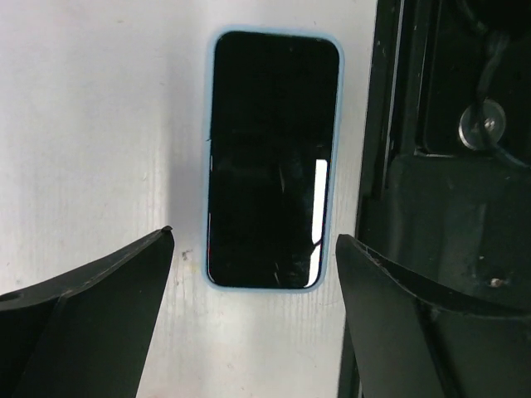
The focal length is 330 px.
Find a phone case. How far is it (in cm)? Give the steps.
Location: (265, 288)
Edges: (259, 288), (279, 34)
Size in pixels = √((279 − 259)² + (288 − 34)²) = 255 px
Real size ≈ 15.2 cm
Distance from the camera = focal length × real size / size in pixels = 330 × 15.2 / 255 = 19.7 cm
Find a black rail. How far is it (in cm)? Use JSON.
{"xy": [381, 108], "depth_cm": 20.2}
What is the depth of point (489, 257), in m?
0.22
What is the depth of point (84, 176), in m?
0.19
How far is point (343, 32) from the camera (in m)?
0.19
